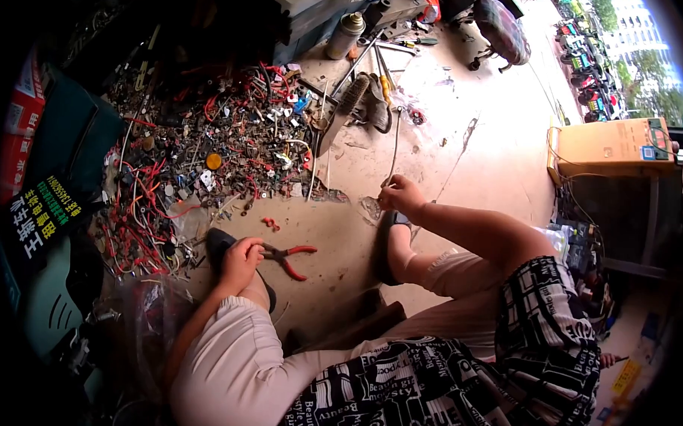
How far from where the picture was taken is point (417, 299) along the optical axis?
2.313ft

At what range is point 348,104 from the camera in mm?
523

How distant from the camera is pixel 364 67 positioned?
56.3 centimetres

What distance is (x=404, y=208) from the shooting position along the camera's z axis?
44.3 centimetres

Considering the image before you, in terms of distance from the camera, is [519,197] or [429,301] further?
[519,197]

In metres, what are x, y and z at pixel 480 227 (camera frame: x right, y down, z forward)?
(0.208, 0.024, 0.302)

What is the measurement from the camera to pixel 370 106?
55.7 centimetres

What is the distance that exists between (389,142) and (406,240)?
0.273 m

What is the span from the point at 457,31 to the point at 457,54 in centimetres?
14.5

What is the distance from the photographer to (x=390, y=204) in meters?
0.483

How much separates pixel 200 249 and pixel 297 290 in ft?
0.899

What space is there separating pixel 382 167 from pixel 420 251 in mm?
289

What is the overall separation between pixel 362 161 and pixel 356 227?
0.574 ft

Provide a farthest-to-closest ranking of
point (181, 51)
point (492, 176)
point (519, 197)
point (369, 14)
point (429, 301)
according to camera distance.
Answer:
1. point (519, 197)
2. point (492, 176)
3. point (429, 301)
4. point (369, 14)
5. point (181, 51)

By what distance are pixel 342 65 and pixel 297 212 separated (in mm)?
424

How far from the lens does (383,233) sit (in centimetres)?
62.7

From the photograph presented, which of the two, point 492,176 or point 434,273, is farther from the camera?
point 492,176

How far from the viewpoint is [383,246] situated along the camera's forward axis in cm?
63.2

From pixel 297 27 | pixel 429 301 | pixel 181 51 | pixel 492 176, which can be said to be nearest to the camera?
pixel 297 27

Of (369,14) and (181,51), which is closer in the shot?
(181,51)

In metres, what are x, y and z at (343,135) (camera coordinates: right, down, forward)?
(0.004, -0.200, 0.578)

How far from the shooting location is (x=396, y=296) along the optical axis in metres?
0.685

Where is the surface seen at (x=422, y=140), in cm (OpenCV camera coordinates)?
(24.3, -21.5, 63.8)
